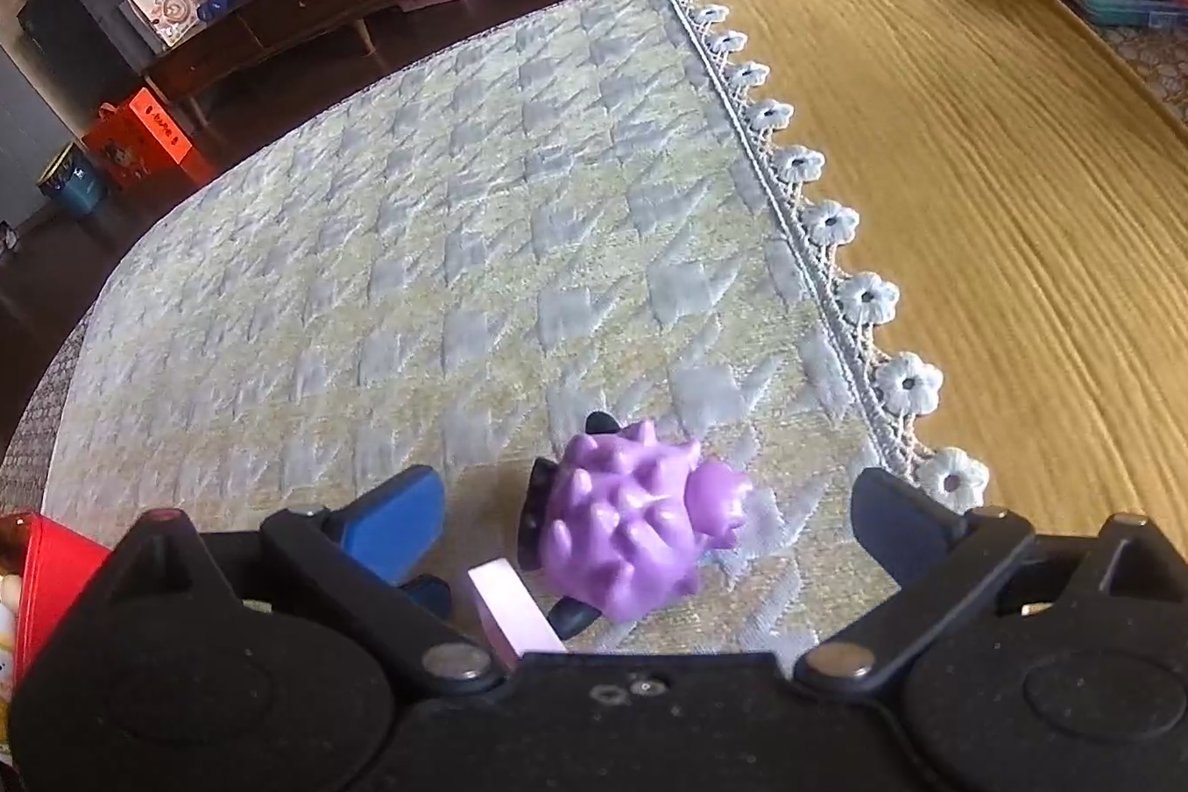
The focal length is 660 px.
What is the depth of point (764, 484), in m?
0.19
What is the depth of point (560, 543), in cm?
14.8
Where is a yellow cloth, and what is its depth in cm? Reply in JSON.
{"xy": [1128, 350], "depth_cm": 16.9}
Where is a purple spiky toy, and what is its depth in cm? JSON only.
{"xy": [632, 512], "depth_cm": 14.8}
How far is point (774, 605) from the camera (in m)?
0.17
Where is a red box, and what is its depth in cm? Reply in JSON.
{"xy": [136, 136], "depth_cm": 167.9}
